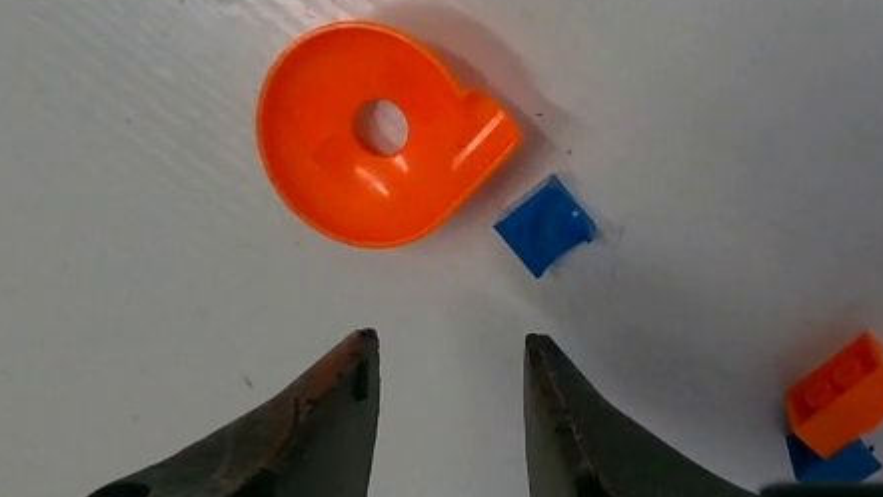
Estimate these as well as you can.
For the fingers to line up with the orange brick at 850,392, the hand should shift 8 cm right.
